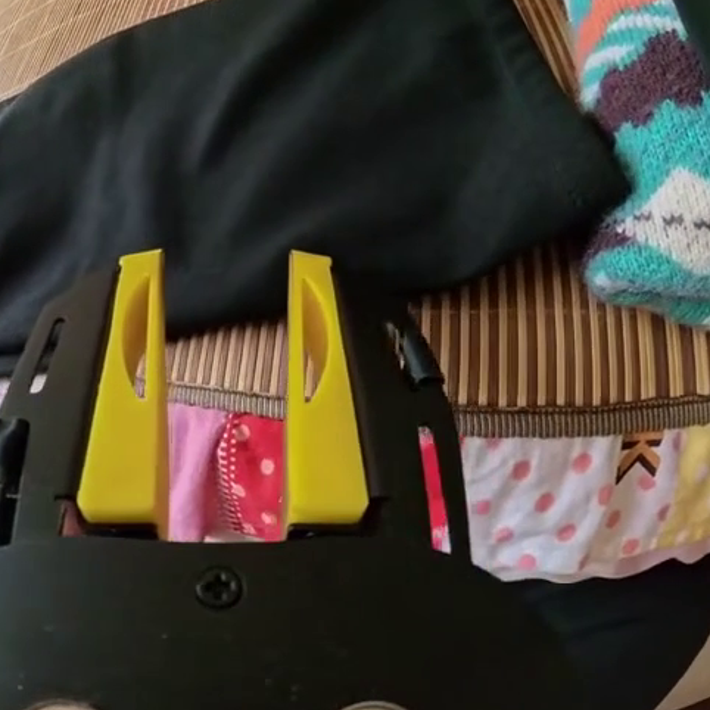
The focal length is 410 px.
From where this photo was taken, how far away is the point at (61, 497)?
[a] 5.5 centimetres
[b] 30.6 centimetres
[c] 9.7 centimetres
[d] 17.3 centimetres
a
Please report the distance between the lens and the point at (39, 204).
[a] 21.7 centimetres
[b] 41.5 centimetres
a
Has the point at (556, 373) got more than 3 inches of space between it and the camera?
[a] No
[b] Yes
b
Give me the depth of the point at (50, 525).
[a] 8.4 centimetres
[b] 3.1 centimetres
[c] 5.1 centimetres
c
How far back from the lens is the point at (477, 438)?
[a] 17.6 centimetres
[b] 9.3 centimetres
a
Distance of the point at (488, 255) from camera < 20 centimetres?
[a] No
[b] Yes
b
